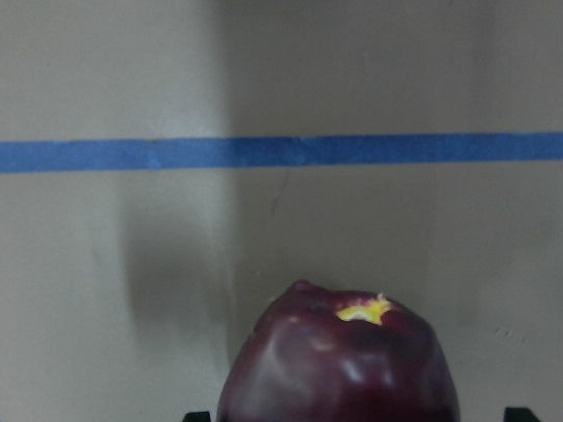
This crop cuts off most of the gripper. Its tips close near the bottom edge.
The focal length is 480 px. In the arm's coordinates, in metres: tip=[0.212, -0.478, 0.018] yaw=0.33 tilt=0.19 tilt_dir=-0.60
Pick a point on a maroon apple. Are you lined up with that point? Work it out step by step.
Maroon apple: pixel (337, 380)
Spot straight below the gripper: (354, 420)
Gap right in the picture: about -0.008 m
Gap up in the picture: about 0.024 m
Picture right, in the arm's axes = (cos(yaw), sin(yaw)) = (cos(0.33), sin(0.33)) = (0.946, 0.324)
Picture up, in the arm's axes = (-sin(yaw), cos(yaw)) = (-0.324, 0.946)
Move = gap right * picture right + gap up * picture up = -0.008 * (0.946, 0.324) + 0.024 * (-0.324, 0.946) = (-0.015, 0.020) m
Target = tip + move = (0.212, -0.478) + (-0.015, 0.020) = (0.197, -0.458) m
Length of the move = sqrt((-0.015)^2 + 0.020^2) = 0.025 m
Lined up (within 0.02 m)? 0.025 >= 0.02, so no
